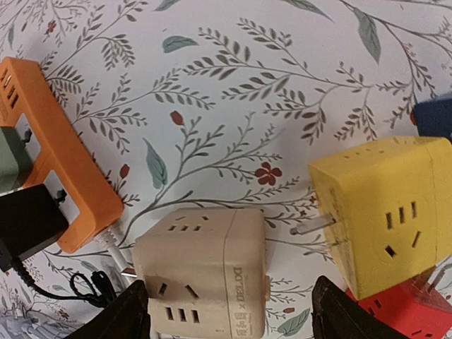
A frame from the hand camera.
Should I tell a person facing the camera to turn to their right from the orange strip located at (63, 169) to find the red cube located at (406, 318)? no
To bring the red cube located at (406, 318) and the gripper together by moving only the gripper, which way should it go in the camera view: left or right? right
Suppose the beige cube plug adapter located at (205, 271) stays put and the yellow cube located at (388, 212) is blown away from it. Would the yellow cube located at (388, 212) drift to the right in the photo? yes
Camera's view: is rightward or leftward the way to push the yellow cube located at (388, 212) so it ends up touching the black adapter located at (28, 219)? leftward
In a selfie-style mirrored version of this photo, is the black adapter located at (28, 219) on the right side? yes
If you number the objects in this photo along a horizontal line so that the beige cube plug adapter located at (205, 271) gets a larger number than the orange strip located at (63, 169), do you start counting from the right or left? left
